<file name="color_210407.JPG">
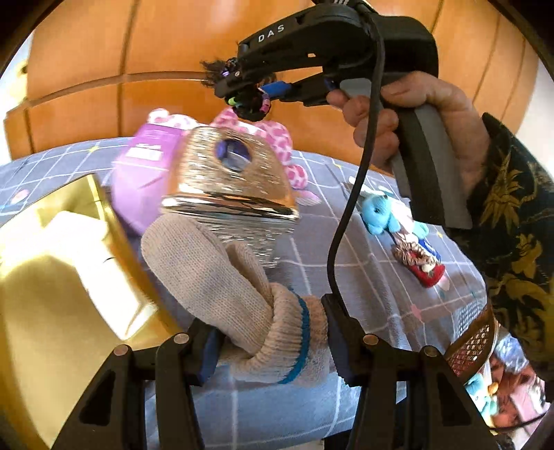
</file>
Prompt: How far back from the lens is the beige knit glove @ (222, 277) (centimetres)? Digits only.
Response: 8.6

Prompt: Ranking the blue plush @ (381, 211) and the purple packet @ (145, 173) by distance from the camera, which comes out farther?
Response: blue plush

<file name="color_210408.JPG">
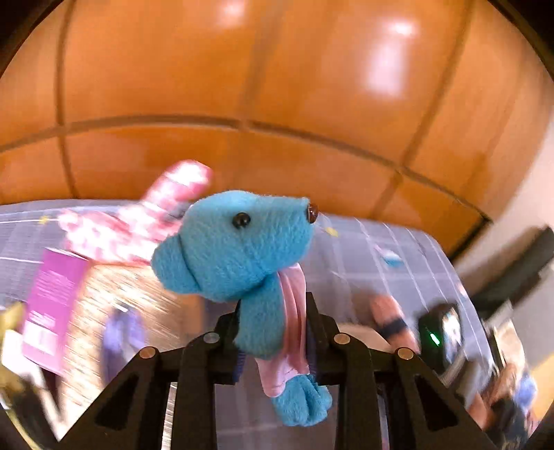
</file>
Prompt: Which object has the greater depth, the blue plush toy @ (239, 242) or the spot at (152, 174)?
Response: spot at (152, 174)

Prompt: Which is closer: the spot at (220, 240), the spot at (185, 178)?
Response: spot at (220, 240)

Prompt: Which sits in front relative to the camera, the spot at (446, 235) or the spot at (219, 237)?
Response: spot at (219, 237)

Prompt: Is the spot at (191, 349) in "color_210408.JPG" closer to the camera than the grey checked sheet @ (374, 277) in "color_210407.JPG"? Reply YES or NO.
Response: YES

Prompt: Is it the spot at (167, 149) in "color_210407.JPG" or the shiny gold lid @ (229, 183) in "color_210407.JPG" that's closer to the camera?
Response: shiny gold lid @ (229, 183) in "color_210407.JPG"

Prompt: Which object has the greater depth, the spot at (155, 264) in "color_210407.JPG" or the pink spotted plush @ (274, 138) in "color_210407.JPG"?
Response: pink spotted plush @ (274, 138) in "color_210407.JPG"

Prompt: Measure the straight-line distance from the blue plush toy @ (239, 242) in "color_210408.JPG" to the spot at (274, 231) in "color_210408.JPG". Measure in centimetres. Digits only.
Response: 1.5

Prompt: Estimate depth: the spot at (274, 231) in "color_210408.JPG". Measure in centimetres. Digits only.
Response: 8.4

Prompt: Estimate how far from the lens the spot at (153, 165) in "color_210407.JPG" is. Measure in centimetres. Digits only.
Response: 16.9

